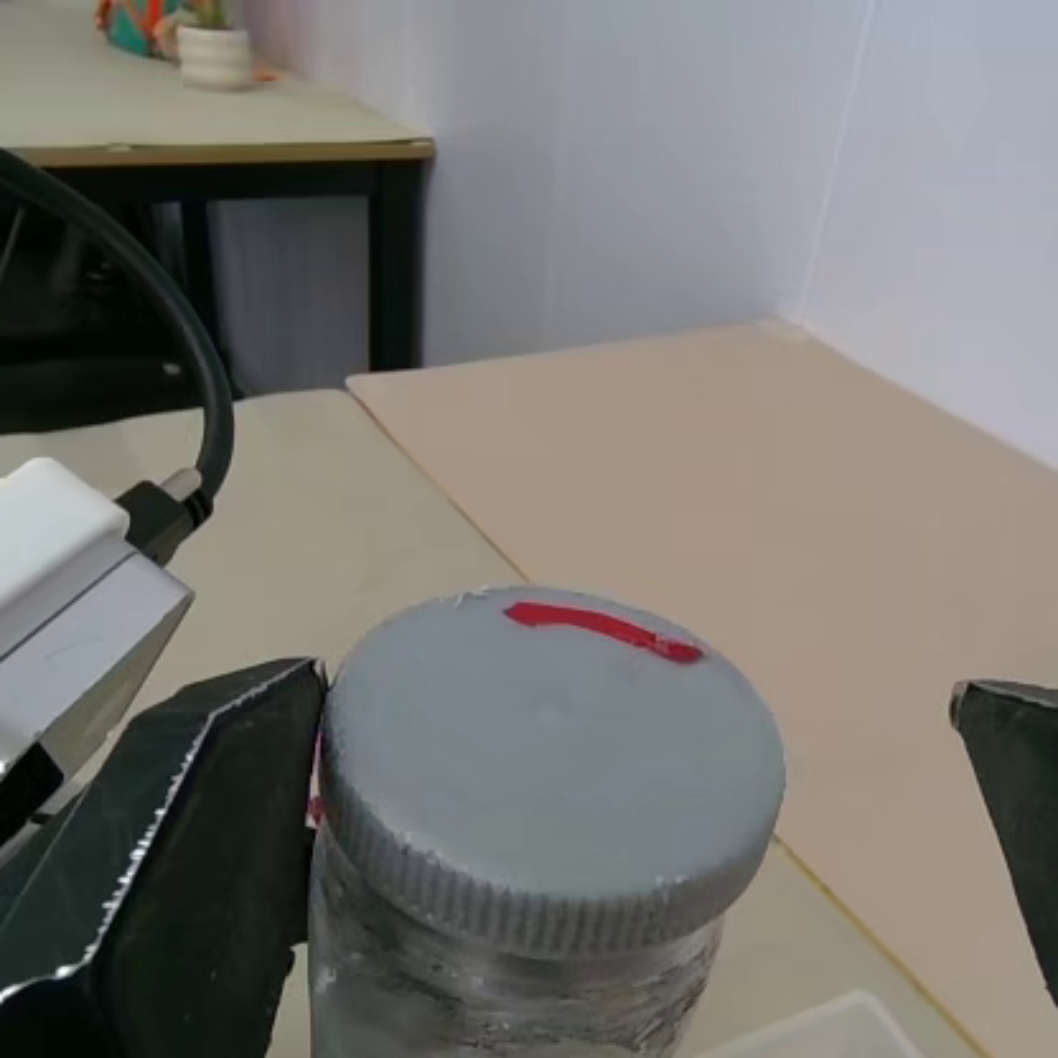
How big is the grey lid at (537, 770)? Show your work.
Physical span ≈ 4.0 cm
Endpoints: (325, 717), (772, 829)
Apparent span = sqrt((772 - 325)^2 + (829 - 717)^2) = 461 px
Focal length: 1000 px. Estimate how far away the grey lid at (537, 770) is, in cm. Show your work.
Distance from the camera = focal length * physical span / apparent span = 1000 * 4.0 / 461 = 8.7 cm
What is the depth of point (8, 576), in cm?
11.0
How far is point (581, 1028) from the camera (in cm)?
8.8
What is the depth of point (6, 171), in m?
0.179
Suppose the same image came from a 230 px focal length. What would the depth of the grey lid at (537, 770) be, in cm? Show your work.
Distance from the camera = focal length * physical span / apparent span = 230 * 4.0 / 461 = 2.0 cm
